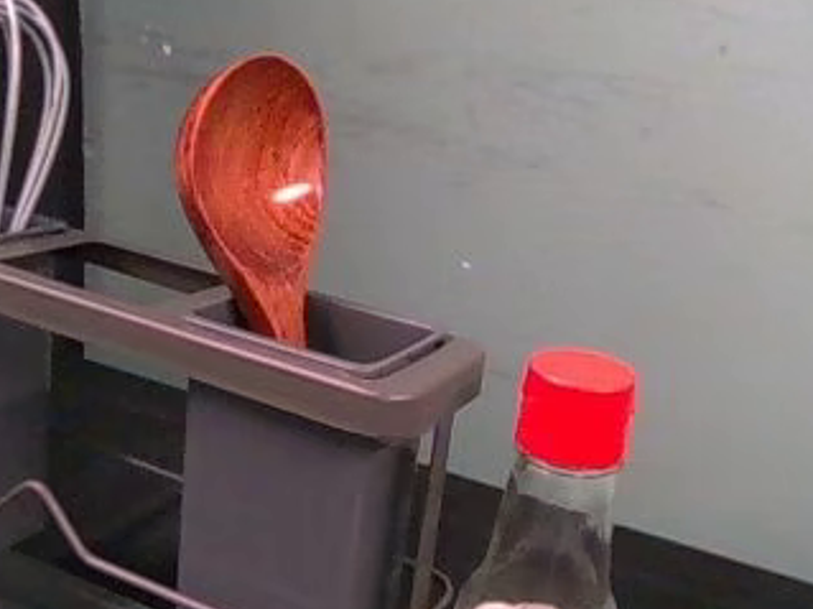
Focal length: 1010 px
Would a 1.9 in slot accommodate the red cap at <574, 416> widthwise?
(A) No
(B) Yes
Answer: B
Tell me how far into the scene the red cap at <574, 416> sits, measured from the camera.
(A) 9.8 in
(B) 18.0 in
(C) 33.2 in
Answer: A
